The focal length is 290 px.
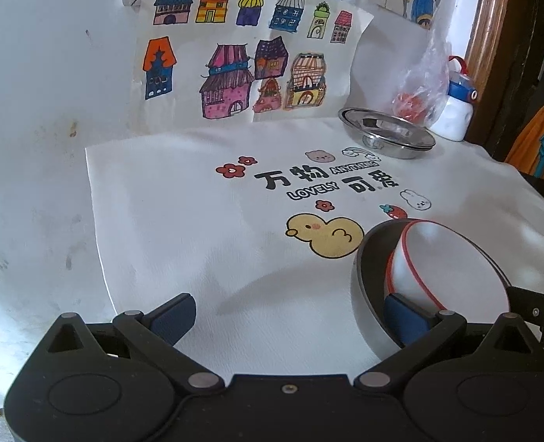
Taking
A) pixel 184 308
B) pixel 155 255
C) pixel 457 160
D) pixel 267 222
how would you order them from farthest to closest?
1. pixel 457 160
2. pixel 267 222
3. pixel 155 255
4. pixel 184 308

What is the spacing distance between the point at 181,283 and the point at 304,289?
0.278 ft

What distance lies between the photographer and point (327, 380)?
0.06m

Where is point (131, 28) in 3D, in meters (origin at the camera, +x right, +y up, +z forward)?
(-0.169, 0.225, 0.258)

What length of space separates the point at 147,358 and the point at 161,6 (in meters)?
0.36

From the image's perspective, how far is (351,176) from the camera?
33.9 centimetres

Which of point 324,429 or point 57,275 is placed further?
point 57,275

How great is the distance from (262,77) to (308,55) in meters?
0.09

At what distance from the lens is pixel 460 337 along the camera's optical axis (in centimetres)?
7.3

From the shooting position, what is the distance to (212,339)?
0.16 m

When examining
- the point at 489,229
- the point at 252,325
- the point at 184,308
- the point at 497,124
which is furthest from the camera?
the point at 497,124

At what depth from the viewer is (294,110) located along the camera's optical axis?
46.1 centimetres

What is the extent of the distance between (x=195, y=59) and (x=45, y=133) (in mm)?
216

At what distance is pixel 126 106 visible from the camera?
31.8 cm

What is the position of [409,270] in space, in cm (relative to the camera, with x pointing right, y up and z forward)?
(6.6, -2.4, 12.8)

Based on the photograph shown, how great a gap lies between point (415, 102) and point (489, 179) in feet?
0.72

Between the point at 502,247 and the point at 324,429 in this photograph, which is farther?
the point at 502,247

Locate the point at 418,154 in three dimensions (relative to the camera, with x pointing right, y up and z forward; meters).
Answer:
(0.228, 0.106, 0.410)

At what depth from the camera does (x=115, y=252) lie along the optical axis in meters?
0.20

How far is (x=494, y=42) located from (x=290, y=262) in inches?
28.53

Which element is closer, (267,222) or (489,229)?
(267,222)

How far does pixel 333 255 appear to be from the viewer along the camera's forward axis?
22.9cm

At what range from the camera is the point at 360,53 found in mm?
462
